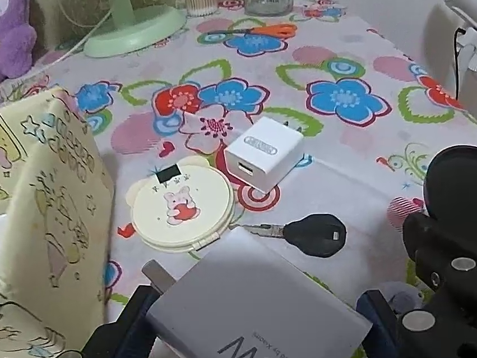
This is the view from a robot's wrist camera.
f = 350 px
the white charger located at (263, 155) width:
53 mm
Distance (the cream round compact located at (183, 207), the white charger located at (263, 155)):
65 mm
